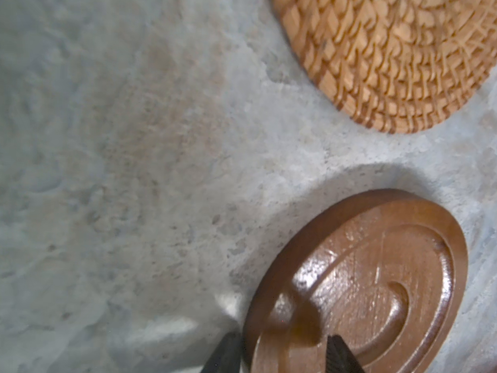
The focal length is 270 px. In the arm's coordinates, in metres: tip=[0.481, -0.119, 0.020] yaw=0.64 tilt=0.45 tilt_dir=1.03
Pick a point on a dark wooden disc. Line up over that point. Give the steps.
Dark wooden disc: at (368, 275)
Going straight down, the gripper lands at: (282, 348)
Error right in the picture ≈ 0.036 m
Error up in the picture ≈ 0.017 m
Picture right, in the arm's axes = (cos(yaw), sin(yaw)) = (cos(0.64), sin(0.64)) = (0.802, 0.597)
Picture up, in the arm's axes = (-sin(yaw), cos(yaw)) = (-0.597, 0.802)
Move = error right × picture right + error up × picture up = 0.036 × (0.802, 0.597) + 0.017 × (-0.597, 0.802) = (0.019, 0.035) m
Target = tip + move = (0.481, -0.119) + (0.019, 0.035) = (0.500, -0.084) m
Length of the move = √(0.019² + 0.035²) = 0.040 m
Lined up before the move (within 0.02 m)? 0.040 ≥ 0.02, so no
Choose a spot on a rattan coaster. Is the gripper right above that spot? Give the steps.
Rattan coaster: at (399, 15)
Going straight down, the gripper lands at: (282, 348)
Error right in the picture ≈ 0.038 m
Error up in the picture ≈ 0.100 m
Picture right, in the arm's axes = (cos(yaw), sin(yaw)) = (cos(0.64), sin(0.64)) = (0.802, 0.597)
Picture up, in the arm's axes = (-sin(yaw), cos(yaw)) = (-0.597, 0.802)
Move = error right × picture right + error up × picture up = 0.038 × (0.802, 0.597) + 0.100 × (-0.597, 0.802) = (-0.029, 0.103) m
Target = tip + move = (0.481, -0.119) + (-0.029, 0.103) = (0.452, -0.016) m
Length of the move = √((-0.029)² + 0.103²) = 0.107 m
Lined up (within 0.02 m)? 0.107 ≥ 0.02, so no
